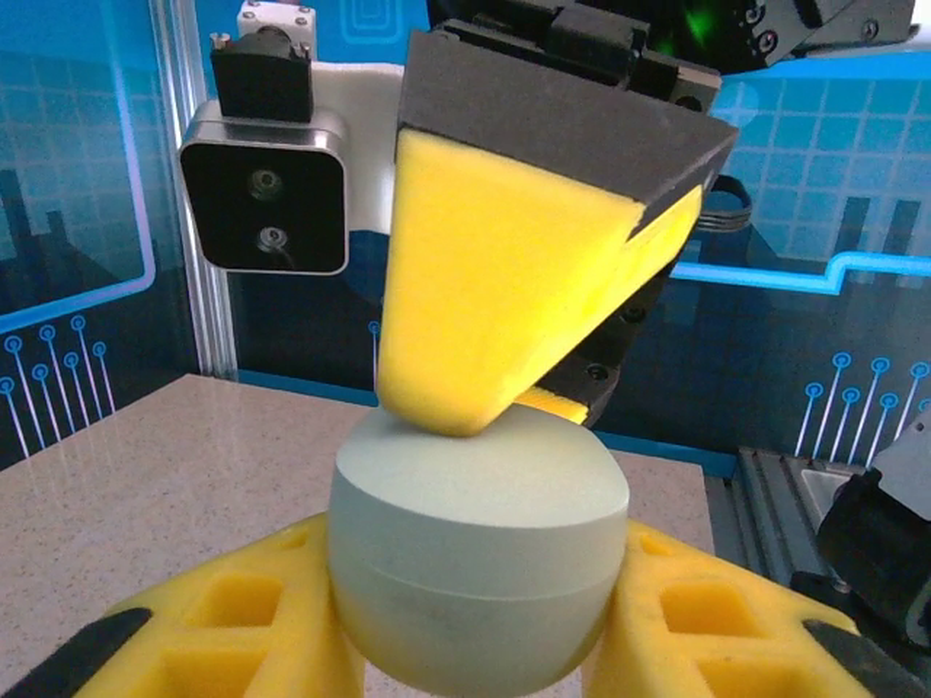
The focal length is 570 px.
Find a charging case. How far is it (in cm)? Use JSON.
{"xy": [480, 509], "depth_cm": 6.0}
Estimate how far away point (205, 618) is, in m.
0.063
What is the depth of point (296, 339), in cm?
81.3
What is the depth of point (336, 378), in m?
0.814
